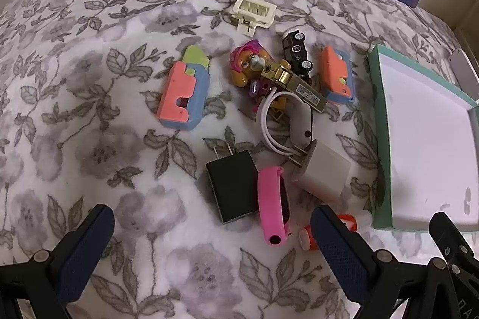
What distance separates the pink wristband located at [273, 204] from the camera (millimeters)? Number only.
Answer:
154
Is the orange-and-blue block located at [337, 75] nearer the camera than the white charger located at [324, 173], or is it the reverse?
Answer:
white charger
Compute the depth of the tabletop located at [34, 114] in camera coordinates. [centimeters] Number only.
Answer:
23.9
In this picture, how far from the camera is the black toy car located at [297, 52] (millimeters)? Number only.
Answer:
225
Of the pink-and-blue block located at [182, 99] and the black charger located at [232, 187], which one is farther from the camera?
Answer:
pink-and-blue block
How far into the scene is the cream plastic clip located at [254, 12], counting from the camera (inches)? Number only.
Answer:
10.2
